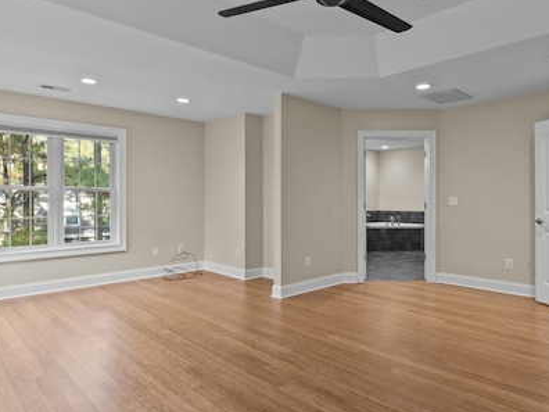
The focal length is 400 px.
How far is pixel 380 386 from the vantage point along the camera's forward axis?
2.48 metres

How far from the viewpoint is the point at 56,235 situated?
17.6 feet

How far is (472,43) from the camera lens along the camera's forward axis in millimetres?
3189

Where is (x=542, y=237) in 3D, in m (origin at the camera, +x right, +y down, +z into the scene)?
(2.96, 0.35, 4.17)

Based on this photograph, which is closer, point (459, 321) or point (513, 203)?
point (459, 321)

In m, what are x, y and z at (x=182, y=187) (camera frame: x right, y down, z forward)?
(-1.43, -0.30, 6.38)

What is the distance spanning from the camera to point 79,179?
5.57 metres

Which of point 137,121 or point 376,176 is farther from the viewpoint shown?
point 376,176

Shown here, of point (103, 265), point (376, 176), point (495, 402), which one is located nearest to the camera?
point (495, 402)

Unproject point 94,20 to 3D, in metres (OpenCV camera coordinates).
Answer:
(-1.26, -1.32, 2.87)

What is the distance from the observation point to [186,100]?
5.12 meters

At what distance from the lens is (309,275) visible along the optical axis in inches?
200

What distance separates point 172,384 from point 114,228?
3.71 metres

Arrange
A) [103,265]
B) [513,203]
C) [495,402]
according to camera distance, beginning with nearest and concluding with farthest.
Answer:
[495,402], [513,203], [103,265]

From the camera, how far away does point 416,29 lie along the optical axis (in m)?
3.45

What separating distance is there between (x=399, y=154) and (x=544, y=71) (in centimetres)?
590

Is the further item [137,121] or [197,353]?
[137,121]

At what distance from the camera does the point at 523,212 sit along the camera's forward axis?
463 centimetres

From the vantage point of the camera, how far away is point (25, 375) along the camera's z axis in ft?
9.14

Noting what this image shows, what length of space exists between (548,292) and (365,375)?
2781 mm

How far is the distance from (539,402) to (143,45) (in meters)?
3.72

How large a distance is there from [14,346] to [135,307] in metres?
1.24

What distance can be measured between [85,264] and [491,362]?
4896mm
